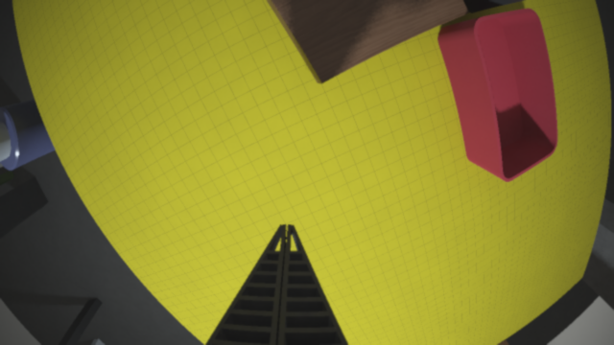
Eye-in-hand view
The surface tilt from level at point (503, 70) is 0°.
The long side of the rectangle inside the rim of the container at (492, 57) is 14.1 cm.
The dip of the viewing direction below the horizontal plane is 70°.
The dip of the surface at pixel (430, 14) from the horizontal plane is 0°.
